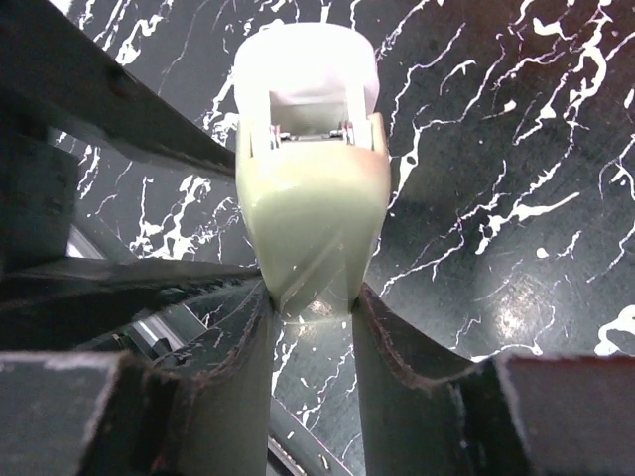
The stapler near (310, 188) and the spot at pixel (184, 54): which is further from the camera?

The spot at pixel (184, 54), by depth.

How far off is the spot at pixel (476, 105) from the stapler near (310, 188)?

Roughly 0.216 metres in a straight line.

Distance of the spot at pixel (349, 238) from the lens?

It's roughly 0.080 metres from the lens.

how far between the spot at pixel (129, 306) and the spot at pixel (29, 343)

0.028 metres or so.

